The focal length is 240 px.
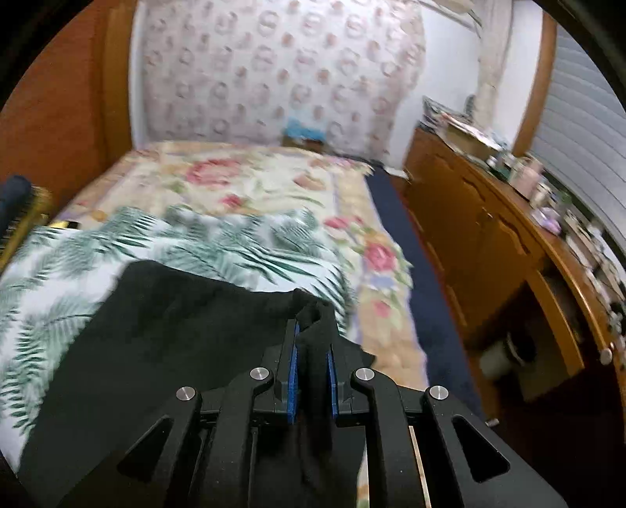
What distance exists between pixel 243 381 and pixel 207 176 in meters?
0.935

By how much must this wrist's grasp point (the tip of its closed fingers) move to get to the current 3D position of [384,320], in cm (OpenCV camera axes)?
(15.4, 8.4, 37.2)

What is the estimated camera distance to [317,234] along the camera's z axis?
0.649 meters

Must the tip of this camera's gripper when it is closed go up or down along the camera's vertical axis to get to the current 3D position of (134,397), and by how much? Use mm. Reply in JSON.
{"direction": "down", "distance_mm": 59}

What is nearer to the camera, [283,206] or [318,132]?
[283,206]

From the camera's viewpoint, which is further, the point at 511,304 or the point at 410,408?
the point at 511,304

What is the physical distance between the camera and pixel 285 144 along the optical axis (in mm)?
1474

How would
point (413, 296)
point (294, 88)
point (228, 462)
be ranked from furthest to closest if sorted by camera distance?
point (294, 88)
point (413, 296)
point (228, 462)

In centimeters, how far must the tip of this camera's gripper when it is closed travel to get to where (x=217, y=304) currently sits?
8.5

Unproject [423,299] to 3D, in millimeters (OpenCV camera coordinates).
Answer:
(277, 89, 566)

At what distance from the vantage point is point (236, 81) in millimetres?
1322

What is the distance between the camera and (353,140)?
1675 millimetres

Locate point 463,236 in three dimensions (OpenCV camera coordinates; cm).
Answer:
(79.4, -14.9, 109.9)

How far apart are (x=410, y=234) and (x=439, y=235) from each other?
0.715 metres

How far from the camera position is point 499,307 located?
81.9cm

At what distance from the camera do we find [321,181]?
3.027 feet

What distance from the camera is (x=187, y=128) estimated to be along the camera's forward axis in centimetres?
153.1

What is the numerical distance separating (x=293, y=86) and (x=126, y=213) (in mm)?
1499

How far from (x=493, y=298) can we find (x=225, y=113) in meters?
2.068

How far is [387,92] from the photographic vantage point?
1.384 m

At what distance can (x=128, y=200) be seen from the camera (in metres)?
0.650

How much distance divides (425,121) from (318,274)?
75.09 inches

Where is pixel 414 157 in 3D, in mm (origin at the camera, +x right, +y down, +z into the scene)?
(801, -850, 1667)

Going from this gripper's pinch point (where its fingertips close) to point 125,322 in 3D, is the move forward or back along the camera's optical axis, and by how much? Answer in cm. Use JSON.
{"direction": "forward", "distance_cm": 2.5}

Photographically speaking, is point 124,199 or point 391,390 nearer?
point 391,390

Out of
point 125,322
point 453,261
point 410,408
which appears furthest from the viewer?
point 453,261

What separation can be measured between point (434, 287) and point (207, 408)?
65.4 centimetres
